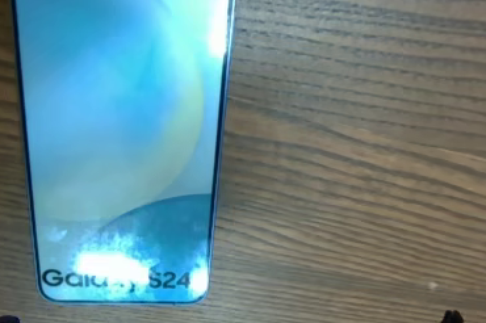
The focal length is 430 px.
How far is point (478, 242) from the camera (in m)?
0.218
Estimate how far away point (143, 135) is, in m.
0.164
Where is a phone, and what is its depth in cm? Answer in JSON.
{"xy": [122, 13], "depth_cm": 14.6}
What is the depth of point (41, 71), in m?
0.150
